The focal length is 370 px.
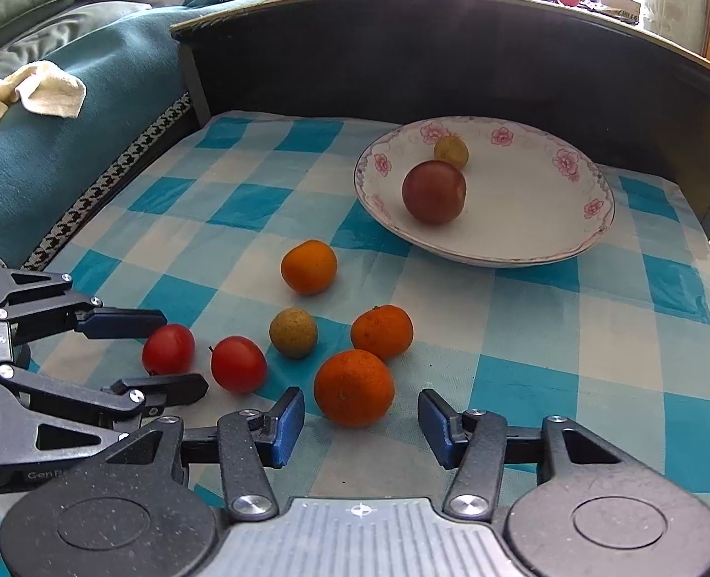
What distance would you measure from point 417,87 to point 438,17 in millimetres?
76

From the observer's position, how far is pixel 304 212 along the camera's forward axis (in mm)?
274

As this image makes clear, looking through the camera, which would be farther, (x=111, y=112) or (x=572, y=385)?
(x=111, y=112)

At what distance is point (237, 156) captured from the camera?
34.6 cm

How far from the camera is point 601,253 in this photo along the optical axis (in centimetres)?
21.1

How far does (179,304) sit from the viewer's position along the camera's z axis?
0.227 m

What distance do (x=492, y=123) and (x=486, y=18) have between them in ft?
0.314

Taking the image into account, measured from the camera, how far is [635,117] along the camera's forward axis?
23.4 centimetres

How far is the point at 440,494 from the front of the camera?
0.136 m

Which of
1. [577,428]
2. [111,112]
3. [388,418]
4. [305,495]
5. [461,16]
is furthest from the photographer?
[111,112]

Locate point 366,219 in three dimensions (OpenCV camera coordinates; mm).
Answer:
(8, -49, 260)

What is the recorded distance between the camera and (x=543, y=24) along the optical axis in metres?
0.212

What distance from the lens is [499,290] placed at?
203 millimetres

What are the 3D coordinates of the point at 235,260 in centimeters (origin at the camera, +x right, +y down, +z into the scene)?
(-8.3, -2.0, 24.8)

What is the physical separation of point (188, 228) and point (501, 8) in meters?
0.313

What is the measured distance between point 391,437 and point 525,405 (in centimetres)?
6.6

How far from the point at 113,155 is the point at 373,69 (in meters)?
0.284

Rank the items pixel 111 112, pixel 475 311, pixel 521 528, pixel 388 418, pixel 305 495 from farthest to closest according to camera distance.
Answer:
pixel 111 112, pixel 475 311, pixel 388 418, pixel 305 495, pixel 521 528

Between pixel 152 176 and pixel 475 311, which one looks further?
pixel 152 176

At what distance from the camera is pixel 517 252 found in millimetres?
211

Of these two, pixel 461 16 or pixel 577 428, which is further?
pixel 461 16

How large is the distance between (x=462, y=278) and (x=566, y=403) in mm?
95

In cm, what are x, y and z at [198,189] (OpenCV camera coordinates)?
(-14.5, -9.3, 31.5)
